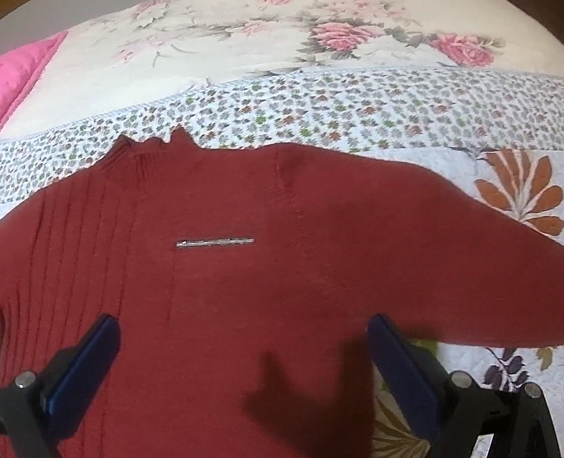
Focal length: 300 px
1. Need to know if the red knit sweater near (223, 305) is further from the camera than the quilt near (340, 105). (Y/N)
N
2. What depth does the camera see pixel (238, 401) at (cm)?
22.6
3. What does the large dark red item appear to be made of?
It appears to be made of soft fabric.
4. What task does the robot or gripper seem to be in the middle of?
Handling or folding a garment
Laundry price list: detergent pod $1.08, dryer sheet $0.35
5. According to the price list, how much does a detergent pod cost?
$1.08
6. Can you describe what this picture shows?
A dark red long-sleeved garment is spread out on floral-patterned bedding, with dark gripper fingers at the lower left and lower right.
